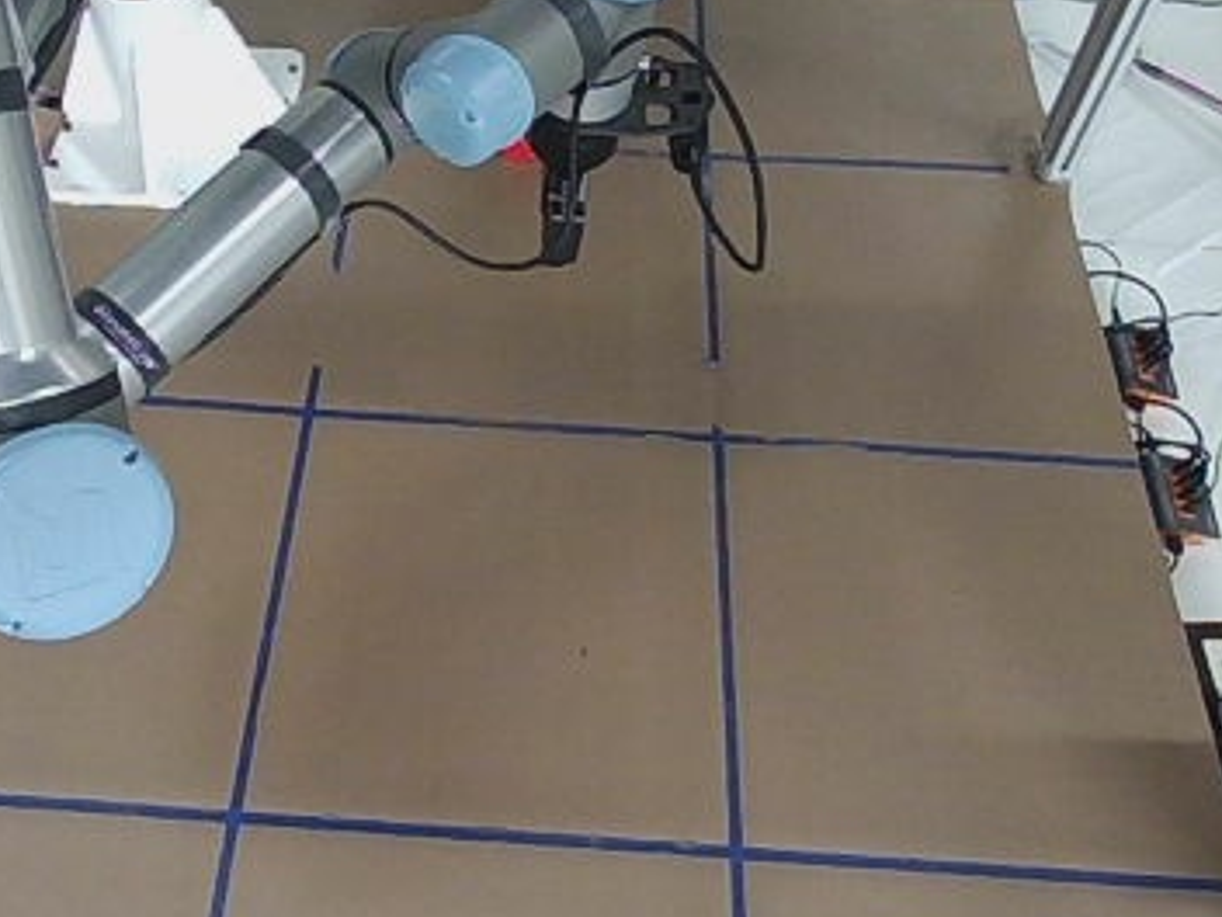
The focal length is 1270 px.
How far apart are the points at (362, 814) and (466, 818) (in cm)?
8.4
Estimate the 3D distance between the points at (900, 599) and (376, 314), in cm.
59.0
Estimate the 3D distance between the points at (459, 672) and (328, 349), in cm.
38.9
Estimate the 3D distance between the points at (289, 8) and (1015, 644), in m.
1.144
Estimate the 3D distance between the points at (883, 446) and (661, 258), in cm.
31.5
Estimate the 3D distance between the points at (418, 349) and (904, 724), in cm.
58.4
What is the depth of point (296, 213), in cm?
85.7
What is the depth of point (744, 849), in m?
1.009
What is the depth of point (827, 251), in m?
1.383
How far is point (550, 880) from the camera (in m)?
0.997
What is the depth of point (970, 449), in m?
1.232
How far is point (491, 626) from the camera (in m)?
1.121
